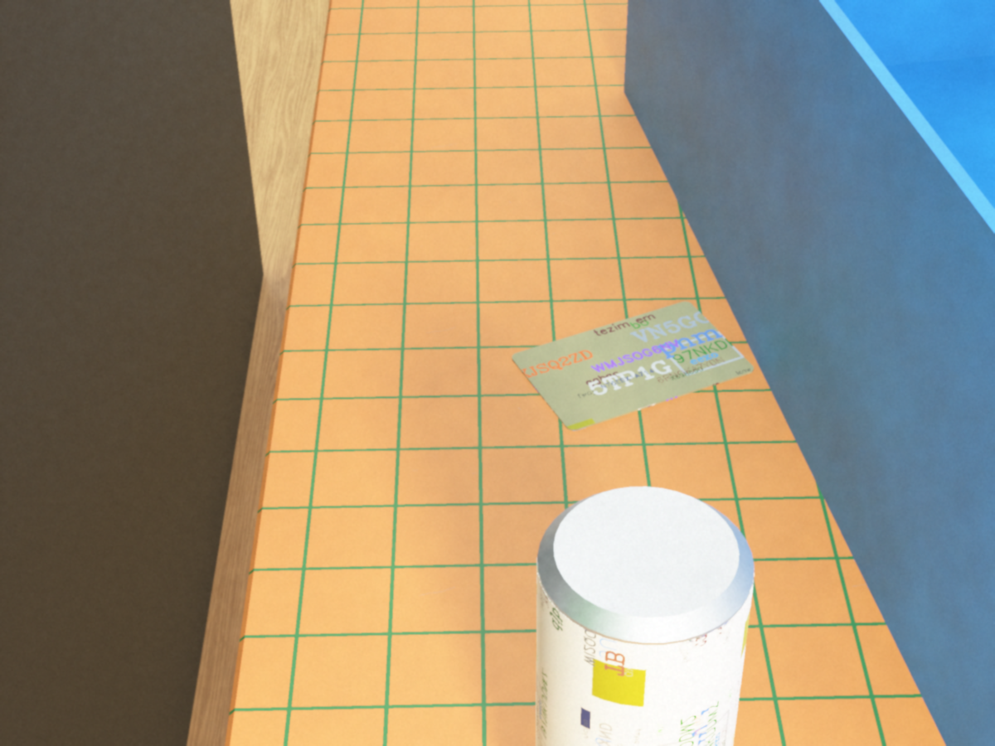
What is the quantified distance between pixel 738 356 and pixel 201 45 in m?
0.87

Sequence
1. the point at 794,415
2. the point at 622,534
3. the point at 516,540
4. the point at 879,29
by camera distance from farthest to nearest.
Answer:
the point at 879,29 > the point at 794,415 > the point at 516,540 > the point at 622,534

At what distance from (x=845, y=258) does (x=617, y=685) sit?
21.8cm

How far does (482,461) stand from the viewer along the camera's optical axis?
0.62m

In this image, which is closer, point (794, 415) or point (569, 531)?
point (569, 531)

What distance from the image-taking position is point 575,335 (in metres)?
0.68

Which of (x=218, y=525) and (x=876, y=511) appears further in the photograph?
(x=218, y=525)

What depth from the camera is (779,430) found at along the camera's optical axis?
2.081ft

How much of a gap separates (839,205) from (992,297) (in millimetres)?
115

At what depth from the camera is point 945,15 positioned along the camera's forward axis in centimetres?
84.6

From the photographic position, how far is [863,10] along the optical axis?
2.741 feet

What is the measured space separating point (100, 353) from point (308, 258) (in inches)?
13.23

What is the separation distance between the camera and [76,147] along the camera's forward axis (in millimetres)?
969

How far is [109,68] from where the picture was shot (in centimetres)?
106.0

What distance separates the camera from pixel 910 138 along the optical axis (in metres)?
0.48

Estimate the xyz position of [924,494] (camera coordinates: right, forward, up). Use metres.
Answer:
(0.133, 0.507, -0.038)

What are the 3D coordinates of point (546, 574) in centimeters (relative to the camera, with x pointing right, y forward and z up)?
(1.2, 39.3, -4.9)
